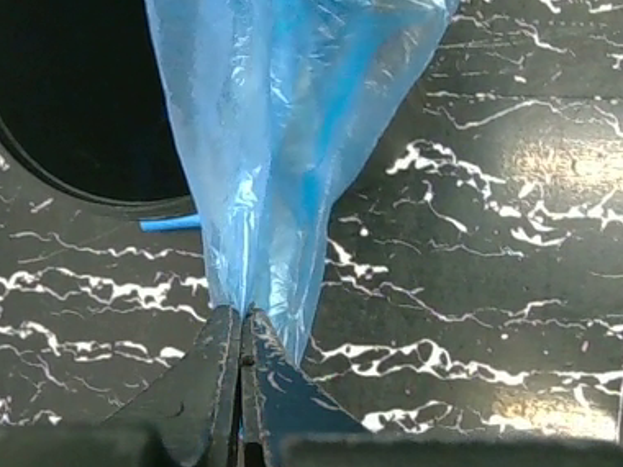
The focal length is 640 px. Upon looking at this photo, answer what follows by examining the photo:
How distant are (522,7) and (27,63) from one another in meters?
0.36

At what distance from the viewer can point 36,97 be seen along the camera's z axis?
35.0 cm

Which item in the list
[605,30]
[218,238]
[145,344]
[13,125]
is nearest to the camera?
[218,238]

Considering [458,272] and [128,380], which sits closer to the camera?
[458,272]

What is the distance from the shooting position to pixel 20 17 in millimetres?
351

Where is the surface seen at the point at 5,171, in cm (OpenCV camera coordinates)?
(-32.5, -6.7, 65.0)

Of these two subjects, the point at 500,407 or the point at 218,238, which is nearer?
the point at 218,238

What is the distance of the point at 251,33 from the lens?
0.545ft

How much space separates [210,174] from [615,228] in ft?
1.30

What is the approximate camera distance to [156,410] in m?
0.09

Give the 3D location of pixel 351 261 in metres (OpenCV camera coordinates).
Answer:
(0.032, 0.023, 0.532)

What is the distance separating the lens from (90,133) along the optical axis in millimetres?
383

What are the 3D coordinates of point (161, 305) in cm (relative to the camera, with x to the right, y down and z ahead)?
(-14.1, 6.7, 58.7)

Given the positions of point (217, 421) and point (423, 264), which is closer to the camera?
point (217, 421)

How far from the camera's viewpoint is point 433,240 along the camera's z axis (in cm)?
51.3

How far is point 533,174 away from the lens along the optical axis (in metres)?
0.49

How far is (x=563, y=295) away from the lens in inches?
19.05

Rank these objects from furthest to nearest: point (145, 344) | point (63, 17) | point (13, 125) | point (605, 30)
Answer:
point (145, 344), point (605, 30), point (63, 17), point (13, 125)

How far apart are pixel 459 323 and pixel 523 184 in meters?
0.12

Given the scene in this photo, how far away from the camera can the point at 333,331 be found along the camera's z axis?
0.54 meters

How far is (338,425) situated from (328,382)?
18.26 inches

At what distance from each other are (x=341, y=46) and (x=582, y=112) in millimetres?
349

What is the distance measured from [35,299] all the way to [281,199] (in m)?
0.55
